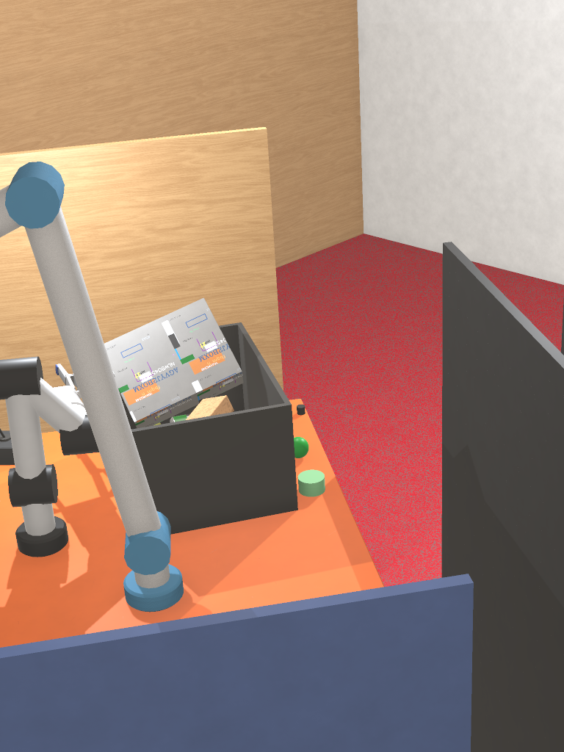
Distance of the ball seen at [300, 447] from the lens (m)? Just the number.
2.29
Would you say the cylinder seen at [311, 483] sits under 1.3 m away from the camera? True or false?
False.
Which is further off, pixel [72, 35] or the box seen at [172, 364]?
pixel [72, 35]
